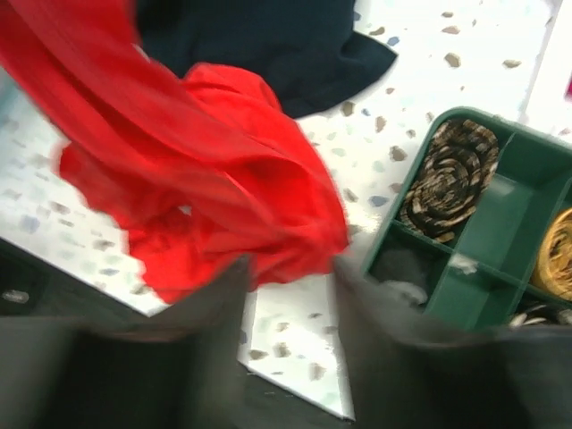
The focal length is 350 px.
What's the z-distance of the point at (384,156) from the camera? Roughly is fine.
It's roughly 39 centimeters from the lens.

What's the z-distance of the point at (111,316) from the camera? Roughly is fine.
It's roughly 40 centimeters from the lens.

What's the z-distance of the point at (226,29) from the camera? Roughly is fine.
It's roughly 40 centimeters from the lens.

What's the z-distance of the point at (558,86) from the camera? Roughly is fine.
It's roughly 36 centimeters from the lens.

